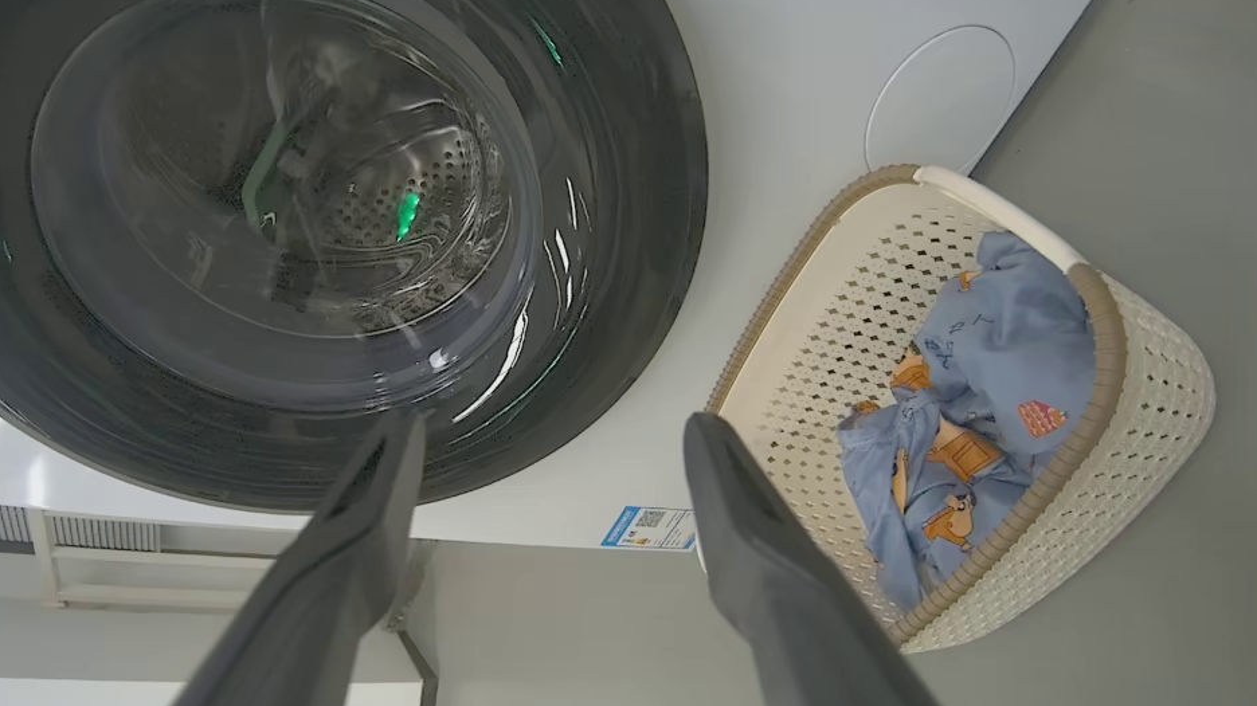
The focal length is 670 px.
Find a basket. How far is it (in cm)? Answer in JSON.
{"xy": [889, 240], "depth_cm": 43.5}
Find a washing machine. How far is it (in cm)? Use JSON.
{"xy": [220, 144], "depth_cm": 40.7}
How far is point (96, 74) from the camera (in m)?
0.35
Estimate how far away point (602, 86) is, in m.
0.34
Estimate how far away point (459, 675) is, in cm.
136.8
